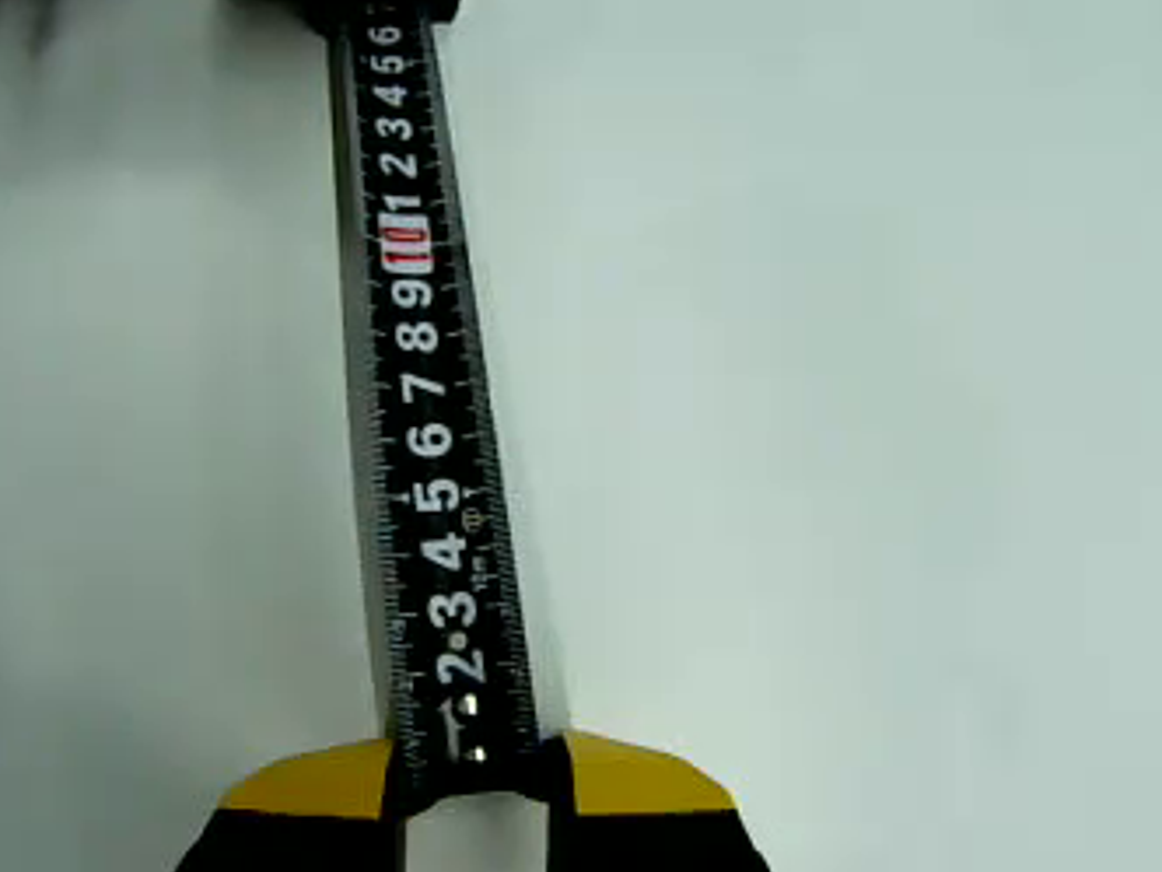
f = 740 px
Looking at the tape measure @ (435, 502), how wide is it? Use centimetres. 2 centimetres
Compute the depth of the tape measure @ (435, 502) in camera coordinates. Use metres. 0.12 metres
